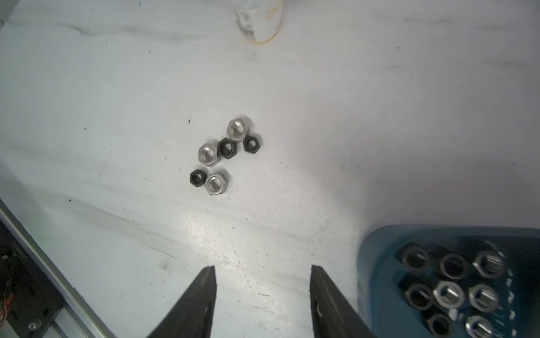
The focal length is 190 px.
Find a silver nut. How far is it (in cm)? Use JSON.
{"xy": [216, 182], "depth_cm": 22.4}
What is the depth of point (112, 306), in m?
0.237
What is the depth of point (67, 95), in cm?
26.5
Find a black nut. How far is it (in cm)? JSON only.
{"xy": [225, 144], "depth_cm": 22.8}
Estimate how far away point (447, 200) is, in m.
0.193
